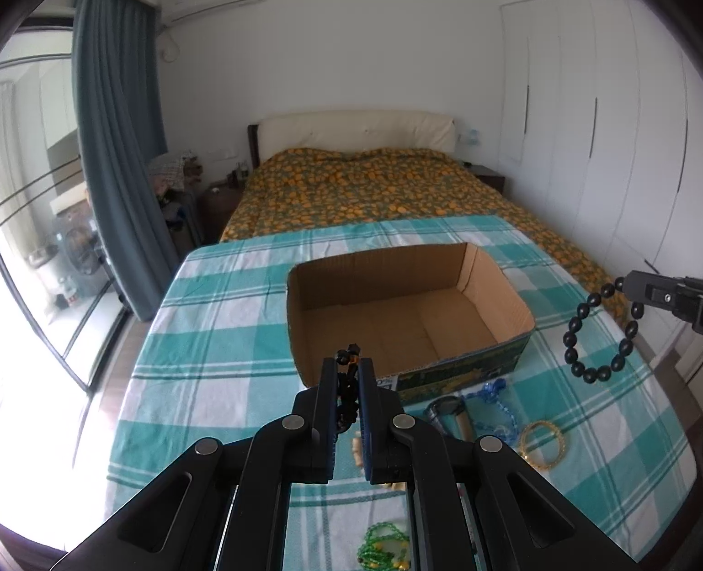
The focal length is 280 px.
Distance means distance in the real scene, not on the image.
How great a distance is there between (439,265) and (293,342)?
0.269m

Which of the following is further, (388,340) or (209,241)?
(209,241)

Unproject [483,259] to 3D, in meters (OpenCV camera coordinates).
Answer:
(0.202, -0.041, 0.400)

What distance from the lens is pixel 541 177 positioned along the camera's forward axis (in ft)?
6.281

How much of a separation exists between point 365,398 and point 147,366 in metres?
0.426

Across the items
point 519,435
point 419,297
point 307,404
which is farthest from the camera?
point 419,297

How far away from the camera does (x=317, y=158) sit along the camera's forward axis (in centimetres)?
189.4

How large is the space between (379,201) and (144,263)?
1.454 m

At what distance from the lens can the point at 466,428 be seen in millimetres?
264

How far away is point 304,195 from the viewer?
5.579 ft

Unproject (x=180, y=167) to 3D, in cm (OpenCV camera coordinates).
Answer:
(-129.1, -91.4, 173.2)

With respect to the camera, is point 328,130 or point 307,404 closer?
point 307,404

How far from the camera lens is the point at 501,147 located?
91.80 inches

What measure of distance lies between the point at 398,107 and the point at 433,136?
1.270 feet

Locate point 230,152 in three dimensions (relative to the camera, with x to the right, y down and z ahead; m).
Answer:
(-1.012, -1.137, 2.046)

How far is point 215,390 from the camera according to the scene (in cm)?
32.6

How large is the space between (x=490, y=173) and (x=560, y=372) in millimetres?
2463

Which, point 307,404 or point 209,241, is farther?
point 209,241

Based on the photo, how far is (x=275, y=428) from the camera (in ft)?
0.231

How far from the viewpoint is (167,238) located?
1579 mm

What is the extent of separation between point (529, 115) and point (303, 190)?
210.0 cm

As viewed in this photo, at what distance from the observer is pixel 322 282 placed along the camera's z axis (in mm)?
414

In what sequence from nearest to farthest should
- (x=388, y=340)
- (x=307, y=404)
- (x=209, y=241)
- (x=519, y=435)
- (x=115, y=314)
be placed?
(x=307, y=404) → (x=519, y=435) → (x=388, y=340) → (x=115, y=314) → (x=209, y=241)
